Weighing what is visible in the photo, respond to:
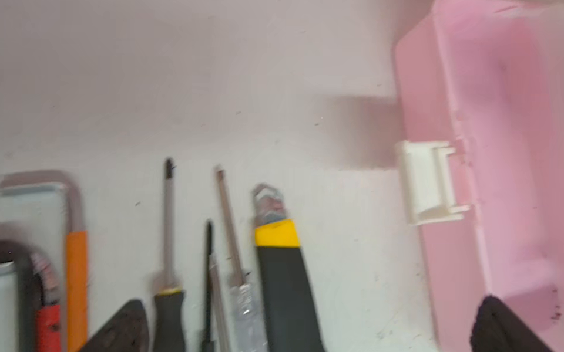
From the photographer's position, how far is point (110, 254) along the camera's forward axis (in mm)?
256

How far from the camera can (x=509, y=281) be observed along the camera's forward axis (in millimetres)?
345

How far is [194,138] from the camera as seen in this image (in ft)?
0.912

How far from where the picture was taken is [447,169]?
0.263 metres

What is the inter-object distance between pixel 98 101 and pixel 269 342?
18.2 centimetres

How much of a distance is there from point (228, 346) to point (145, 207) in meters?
0.096

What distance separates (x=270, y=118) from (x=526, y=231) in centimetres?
25.7

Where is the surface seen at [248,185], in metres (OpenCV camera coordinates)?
(-0.023, 0.004, 0.287)

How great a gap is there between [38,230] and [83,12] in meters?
0.134

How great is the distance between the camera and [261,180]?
0.290 metres

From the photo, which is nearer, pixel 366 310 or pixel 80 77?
pixel 80 77

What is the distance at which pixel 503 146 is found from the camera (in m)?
0.364

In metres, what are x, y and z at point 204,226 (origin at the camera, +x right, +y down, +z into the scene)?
(-0.050, 0.029, 0.275)

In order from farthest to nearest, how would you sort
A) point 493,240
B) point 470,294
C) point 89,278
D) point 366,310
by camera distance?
point 493,240, point 366,310, point 470,294, point 89,278

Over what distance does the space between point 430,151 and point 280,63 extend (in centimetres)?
13.0

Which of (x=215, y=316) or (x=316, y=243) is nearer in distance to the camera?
(x=215, y=316)

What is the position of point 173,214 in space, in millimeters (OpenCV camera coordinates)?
(-70, 21, 269)

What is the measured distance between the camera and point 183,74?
28.0 cm

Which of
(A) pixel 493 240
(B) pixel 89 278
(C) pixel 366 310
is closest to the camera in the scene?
(B) pixel 89 278

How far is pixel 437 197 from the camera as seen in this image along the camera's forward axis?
0.839ft

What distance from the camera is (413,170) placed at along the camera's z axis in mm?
250

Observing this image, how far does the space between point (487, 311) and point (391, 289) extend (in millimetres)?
229

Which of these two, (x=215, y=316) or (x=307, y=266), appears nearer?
(x=215, y=316)
